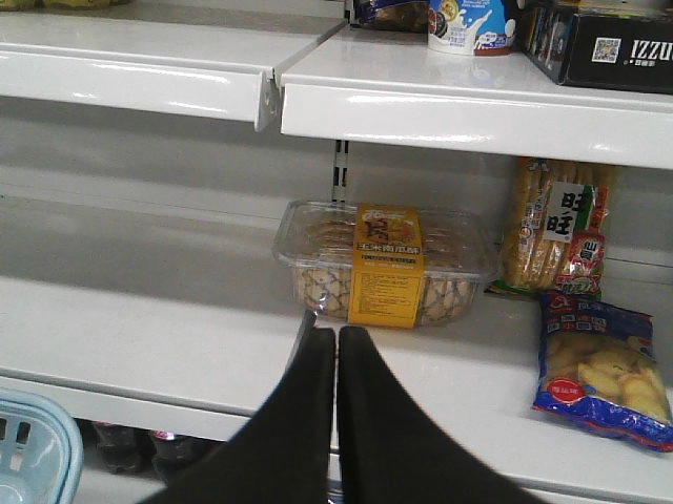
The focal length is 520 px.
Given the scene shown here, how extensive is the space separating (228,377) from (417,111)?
0.34 m

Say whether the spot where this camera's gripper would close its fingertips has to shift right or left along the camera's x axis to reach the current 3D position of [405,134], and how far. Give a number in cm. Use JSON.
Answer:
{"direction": "right", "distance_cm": 3.9}

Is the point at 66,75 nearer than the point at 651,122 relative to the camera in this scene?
No

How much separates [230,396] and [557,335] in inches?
13.28

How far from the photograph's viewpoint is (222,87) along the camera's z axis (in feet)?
1.07

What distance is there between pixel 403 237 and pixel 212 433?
27.7cm

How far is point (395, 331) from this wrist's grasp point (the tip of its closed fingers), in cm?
47.1

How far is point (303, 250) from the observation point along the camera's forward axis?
558 mm

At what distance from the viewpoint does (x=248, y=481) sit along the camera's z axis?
6.1 cm

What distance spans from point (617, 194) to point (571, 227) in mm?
106

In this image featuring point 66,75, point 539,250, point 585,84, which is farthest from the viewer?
point 539,250

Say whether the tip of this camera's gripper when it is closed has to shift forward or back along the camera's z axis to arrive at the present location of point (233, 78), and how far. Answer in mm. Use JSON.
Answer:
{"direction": "forward", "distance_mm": 203}

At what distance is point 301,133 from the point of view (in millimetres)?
300

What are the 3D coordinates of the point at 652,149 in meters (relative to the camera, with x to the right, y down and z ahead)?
(0.167, -0.046, 0.276)

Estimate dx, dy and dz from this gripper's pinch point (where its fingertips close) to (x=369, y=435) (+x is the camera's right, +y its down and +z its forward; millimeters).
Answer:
(4, -2, -46)

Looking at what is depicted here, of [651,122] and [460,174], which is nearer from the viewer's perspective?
[651,122]

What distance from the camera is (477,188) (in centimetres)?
69.9

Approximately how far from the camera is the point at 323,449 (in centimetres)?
7.0

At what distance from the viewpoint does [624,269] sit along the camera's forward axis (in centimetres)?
71.2

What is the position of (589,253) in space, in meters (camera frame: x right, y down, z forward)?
(0.302, 0.021, 0.624)

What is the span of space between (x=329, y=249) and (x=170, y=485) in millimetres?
496

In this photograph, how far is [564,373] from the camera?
19.09 inches

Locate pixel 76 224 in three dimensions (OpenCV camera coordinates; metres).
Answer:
(-0.386, -0.018, 0.768)

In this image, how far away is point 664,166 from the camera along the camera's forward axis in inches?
10.94

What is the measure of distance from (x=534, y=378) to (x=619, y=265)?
28.5 cm

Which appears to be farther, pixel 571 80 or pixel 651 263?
pixel 651 263

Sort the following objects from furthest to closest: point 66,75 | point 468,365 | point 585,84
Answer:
point 468,365 → point 66,75 → point 585,84
